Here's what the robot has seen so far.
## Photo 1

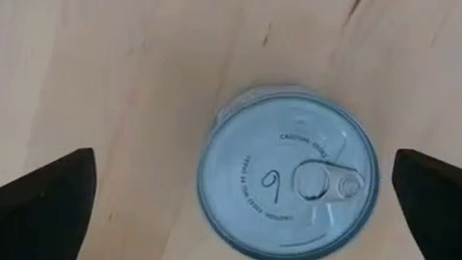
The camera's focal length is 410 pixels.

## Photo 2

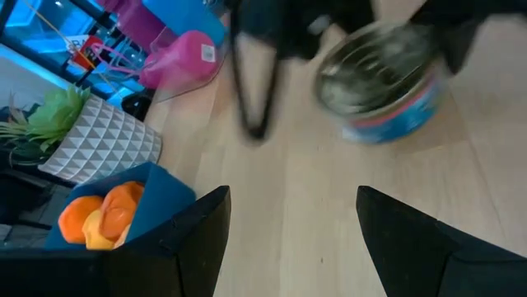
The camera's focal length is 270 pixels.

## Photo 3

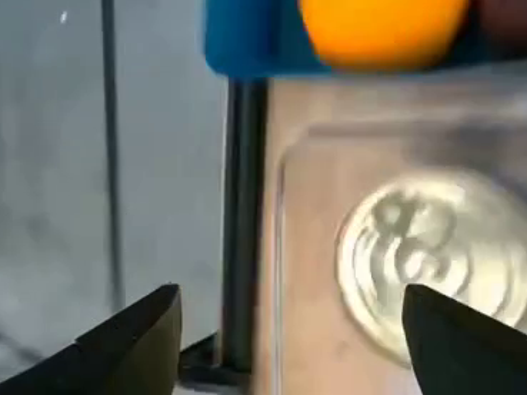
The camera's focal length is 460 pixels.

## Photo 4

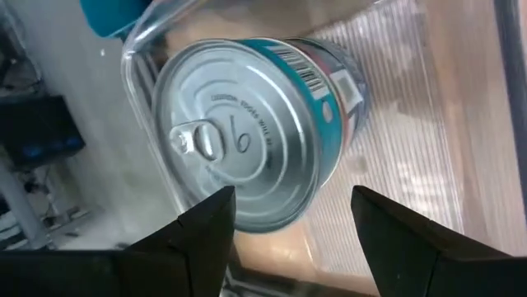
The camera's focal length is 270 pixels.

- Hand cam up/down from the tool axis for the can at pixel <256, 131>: Up.
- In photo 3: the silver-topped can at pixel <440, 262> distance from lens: 23.4 centimetres.
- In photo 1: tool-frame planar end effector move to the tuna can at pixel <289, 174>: 2.9 centimetres to the right and 4.2 centimetres down.
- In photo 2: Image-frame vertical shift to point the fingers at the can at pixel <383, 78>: Up.
